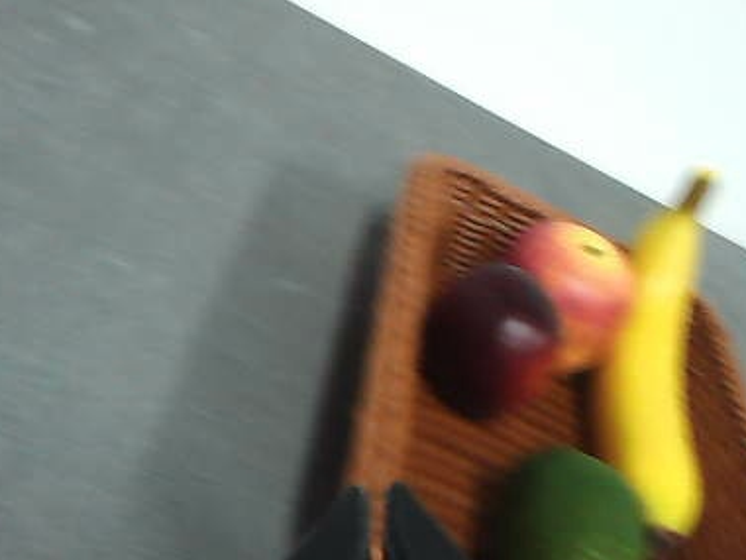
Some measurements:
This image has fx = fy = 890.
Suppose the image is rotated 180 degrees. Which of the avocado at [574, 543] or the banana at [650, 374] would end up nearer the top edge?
the avocado
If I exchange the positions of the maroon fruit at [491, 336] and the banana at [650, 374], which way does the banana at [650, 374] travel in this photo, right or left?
left
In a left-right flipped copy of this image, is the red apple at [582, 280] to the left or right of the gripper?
left
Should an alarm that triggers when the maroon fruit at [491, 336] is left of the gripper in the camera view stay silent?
yes
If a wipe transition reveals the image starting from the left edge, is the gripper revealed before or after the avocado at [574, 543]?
before
